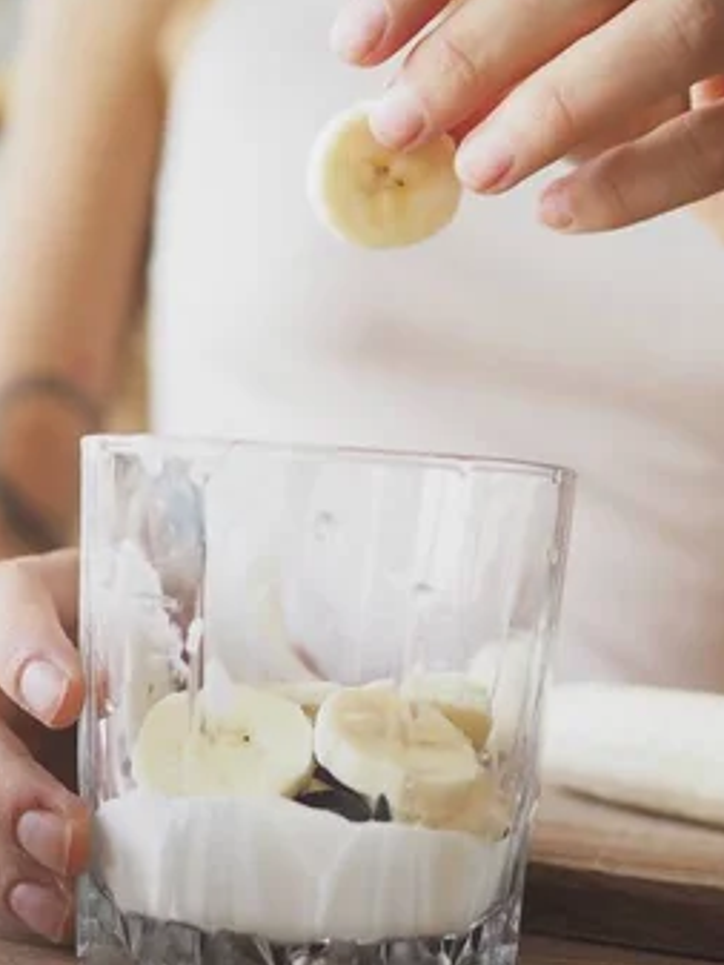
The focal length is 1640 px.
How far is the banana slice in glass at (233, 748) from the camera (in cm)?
35.5
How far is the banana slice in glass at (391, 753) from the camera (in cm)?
35.3
